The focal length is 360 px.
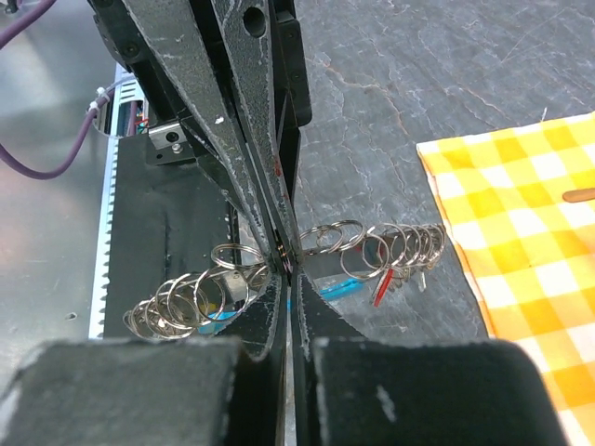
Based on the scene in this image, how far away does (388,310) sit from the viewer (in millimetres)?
296

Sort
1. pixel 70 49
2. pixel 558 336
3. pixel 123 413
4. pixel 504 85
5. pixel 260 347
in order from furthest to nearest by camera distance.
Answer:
1. pixel 70 49
2. pixel 504 85
3. pixel 558 336
4. pixel 260 347
5. pixel 123 413

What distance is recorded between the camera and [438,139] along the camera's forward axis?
36.9cm

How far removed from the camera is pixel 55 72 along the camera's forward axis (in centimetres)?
46.9

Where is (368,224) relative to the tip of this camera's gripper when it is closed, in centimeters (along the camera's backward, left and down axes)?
(-18.4, -6.8, -2.0)

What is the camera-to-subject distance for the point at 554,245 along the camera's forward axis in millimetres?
300

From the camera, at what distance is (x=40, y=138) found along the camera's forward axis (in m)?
0.416

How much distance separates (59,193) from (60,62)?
0.217 metres

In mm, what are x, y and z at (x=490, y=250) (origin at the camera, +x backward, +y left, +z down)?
(-305, -164, 23)

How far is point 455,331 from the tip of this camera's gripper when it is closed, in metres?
0.196

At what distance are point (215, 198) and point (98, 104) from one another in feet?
0.679

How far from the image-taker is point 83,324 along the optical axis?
0.311m

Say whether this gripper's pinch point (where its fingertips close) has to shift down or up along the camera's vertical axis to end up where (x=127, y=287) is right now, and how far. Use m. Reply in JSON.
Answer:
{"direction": "down", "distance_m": 0.036}

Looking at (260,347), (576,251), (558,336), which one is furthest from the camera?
(576,251)

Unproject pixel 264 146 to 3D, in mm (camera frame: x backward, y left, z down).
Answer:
(-122, 11, -26)

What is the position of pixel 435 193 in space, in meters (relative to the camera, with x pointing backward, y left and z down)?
(-0.338, -0.130, -0.028)

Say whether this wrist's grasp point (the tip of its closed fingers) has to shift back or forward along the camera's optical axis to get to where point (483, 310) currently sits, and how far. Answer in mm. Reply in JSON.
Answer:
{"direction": "forward", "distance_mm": 136}

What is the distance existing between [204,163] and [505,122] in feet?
1.101

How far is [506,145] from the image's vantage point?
1.144ft

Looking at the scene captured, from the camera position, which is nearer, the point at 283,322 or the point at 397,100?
the point at 283,322

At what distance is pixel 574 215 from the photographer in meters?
0.315

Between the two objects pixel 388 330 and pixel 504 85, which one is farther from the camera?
pixel 504 85

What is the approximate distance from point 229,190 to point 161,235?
20.9cm

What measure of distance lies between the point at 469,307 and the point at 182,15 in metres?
0.283

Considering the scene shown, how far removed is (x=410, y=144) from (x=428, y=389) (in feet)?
1.201

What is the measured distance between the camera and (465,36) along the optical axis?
434 mm
